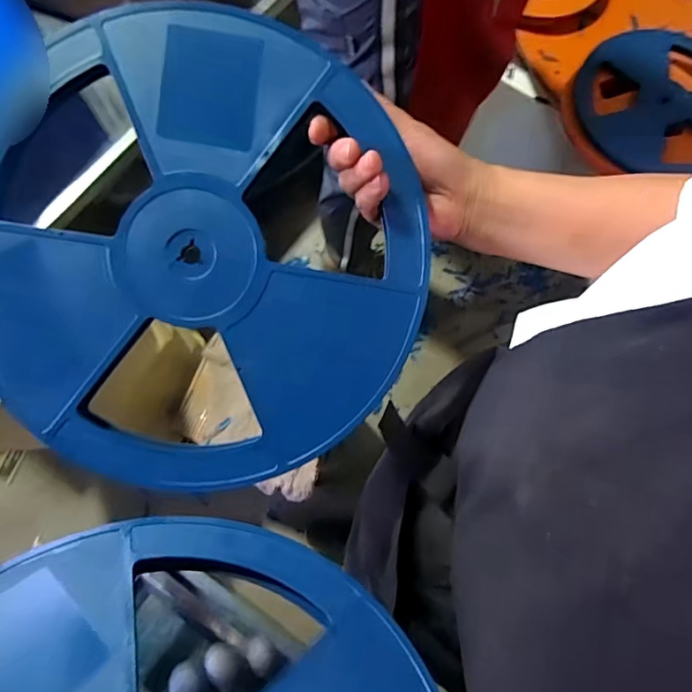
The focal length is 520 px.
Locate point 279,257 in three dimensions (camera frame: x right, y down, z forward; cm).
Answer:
(-17.9, -23.8, 141.2)

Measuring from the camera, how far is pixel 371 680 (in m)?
0.298

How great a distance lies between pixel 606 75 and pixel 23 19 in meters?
1.032

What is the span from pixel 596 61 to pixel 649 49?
10.1 centimetres

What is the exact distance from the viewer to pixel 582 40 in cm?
102.2

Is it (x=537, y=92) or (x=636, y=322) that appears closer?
(x=636, y=322)

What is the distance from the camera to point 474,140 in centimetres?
117.7

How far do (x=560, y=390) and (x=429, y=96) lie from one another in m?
0.640

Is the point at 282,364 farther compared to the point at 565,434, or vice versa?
the point at 282,364

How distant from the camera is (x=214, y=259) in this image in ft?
1.181

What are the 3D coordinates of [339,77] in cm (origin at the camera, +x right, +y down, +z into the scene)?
(-0.4, -18.3, 36.0)

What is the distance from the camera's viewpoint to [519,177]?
0.389 metres

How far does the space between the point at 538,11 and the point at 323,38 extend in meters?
0.538

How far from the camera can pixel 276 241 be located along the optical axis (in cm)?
139.5

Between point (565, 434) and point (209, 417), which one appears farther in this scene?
point (209, 417)

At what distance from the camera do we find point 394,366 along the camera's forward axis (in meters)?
0.376

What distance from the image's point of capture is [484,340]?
1.368 m

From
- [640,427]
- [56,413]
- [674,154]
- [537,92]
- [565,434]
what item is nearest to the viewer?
[640,427]

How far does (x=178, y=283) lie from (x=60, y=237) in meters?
0.083

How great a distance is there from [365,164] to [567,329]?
0.531 ft

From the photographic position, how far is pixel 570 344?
26.7 centimetres

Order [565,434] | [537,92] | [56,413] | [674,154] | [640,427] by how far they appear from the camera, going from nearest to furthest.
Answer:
1. [640,427]
2. [565,434]
3. [56,413]
4. [674,154]
5. [537,92]

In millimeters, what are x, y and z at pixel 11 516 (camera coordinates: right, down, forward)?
(-834, 427, 1291)
